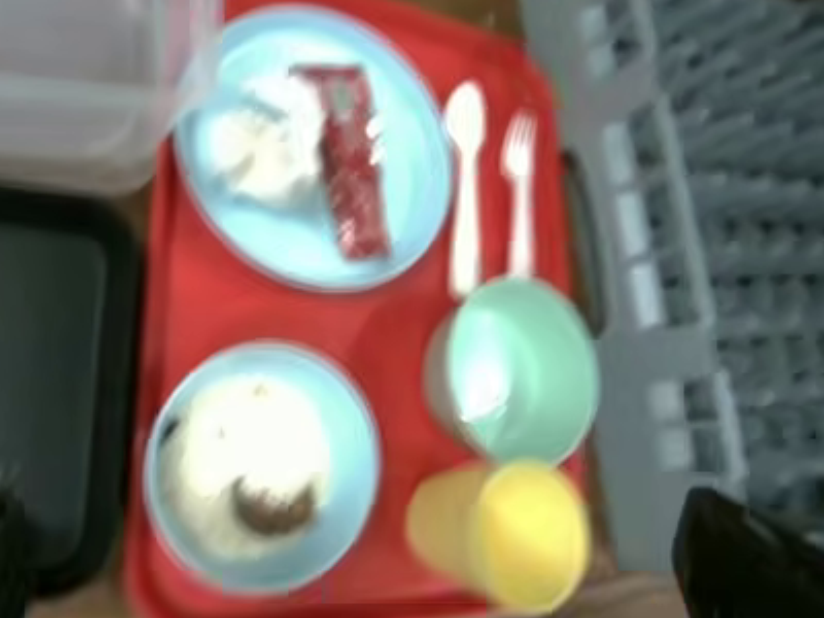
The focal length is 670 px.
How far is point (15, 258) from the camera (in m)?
0.342
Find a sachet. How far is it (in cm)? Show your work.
Position in the image: (349, 157)
Edge pixels: (326, 63), (379, 256)
Apparent span = √((379 - 326)² + (256 - 63)²) = 200 px
Actual span ≈ 13.5 cm
Distance from the camera = focal length × actual span / apparent span = 670 × 13.5 / 200 = 45.2 cm
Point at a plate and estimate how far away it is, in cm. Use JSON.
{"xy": [415, 157], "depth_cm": 46.3}
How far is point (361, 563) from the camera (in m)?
0.389
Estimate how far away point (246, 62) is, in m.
0.421
